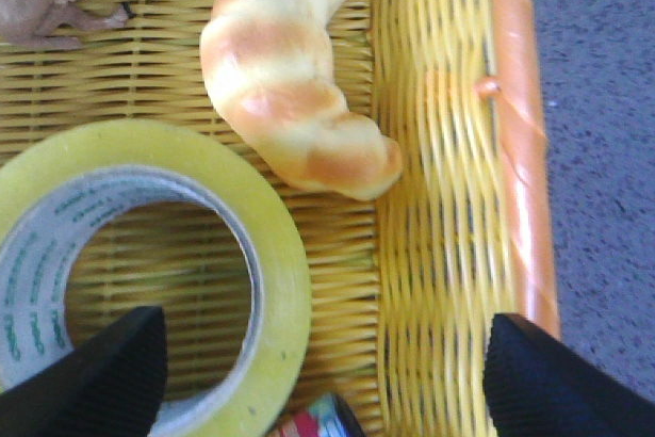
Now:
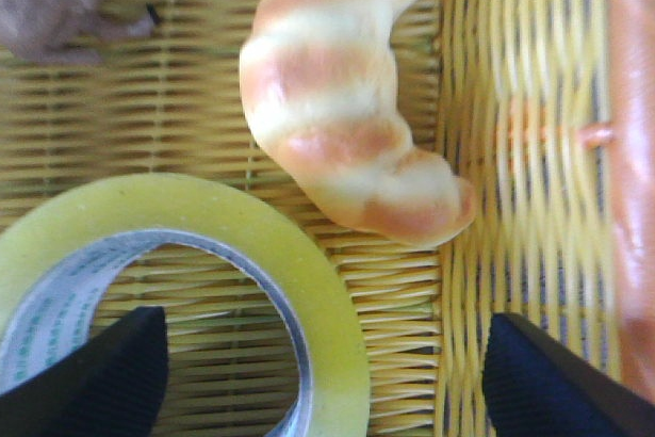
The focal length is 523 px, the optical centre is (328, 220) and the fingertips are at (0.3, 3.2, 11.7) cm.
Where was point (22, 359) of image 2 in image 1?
[11, 288]
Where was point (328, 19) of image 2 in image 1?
out of view
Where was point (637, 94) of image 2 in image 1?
[514, 49]
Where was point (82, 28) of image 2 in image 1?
[65, 19]
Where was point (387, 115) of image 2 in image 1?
[323, 81]
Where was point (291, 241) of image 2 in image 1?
[244, 175]
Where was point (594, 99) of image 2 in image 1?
[485, 60]
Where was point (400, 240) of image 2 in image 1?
[340, 190]
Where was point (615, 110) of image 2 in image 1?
[499, 64]
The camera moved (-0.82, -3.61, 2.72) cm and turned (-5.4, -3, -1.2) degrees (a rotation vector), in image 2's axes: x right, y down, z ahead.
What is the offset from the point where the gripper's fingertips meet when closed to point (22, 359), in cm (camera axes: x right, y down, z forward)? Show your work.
Match in image 1: (11, 288)
Lens distortion: small
Without the rotation = (11, 288) rotated by (5.4, 3, 1.2) degrees = (49, 231)
Parallax in y = 231 - 359 = -128 px
Pixels from centre = 231 - 220 = 11 px
Depth = (focal length · move down - pixels from centre · move ahead) / parallax = (523 · (-3.61) - 11 · 2.72) / (-128) = (-1888.03 - 29.92) / (-128) = -1917.95 / (-128) = 15.0 cm
Right of the camera = (x - centre x) · depth / focal length = (22 - 328) · 15.0 / 523 = -8.8 cm
Down from the camera = (y - centre y) · depth / focal length = (359 - 220) · 15.0 / 523 = 4.0 cm
From the fingertips = (right, down, depth) - fingertips = (-8.8, 4.0, 15.0) - (0.3, 3.2, 11.7) = (-9.1, 0.8, 3.3) cm
Between the fingers? no
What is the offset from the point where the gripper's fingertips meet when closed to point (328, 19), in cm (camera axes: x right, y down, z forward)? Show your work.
Match in image 1: out of view, so can't triangulate
Depth ≈ 15.2 cm
Right of the camera = (x - centre x) · depth / focal length = (328 - 328) · 15.2 / 523 = 0.0 cm
Down from the camera = (y - centre y) · depth / focal length = (19 - 220) · 15.2 / 523 = -5.8 cm
From the fingertips = (right, down, depth) - fingertips = (0.0, -5.8, 15.2) - (0.3, 3.2, 11.7) = (-0.3, -9.0, 3.5) cm
Between the fingers? no
